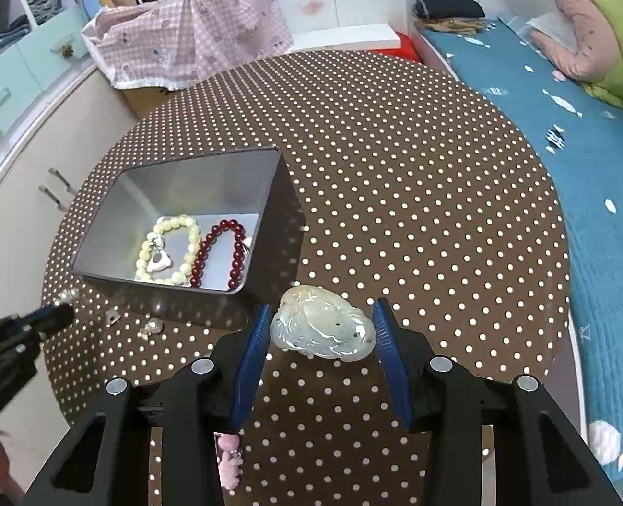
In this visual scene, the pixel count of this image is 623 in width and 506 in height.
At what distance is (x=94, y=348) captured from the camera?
198 mm

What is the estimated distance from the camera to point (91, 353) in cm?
19.6

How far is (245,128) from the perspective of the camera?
0.302 meters

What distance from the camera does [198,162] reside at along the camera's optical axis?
0.183 m

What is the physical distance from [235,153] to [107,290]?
0.415 ft

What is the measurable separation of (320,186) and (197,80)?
0.831 metres

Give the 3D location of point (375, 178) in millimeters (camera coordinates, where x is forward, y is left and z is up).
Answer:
(230, -52, 60)

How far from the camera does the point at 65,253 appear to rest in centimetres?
26.9

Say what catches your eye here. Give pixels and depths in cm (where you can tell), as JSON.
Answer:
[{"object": "dark red bead bracelet", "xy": [221, 250]}, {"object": "cream bead bracelet", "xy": [166, 250]}, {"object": "pale carved jade pendant", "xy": [322, 327], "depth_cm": 11.4}, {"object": "blue cover", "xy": [612, 189]}, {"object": "pink checked cloth", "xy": [189, 30], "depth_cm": 65.7}]

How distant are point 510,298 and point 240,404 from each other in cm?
17.1

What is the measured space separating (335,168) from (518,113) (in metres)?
0.784

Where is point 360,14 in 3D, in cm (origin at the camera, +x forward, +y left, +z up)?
(118.1, -25.2, 125.7)

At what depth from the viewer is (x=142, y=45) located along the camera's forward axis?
0.686 m

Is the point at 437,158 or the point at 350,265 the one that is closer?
the point at 350,265

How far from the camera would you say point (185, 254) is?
0.219 metres

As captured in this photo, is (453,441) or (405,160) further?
(405,160)

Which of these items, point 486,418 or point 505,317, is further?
point 505,317

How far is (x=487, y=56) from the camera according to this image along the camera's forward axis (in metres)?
0.830
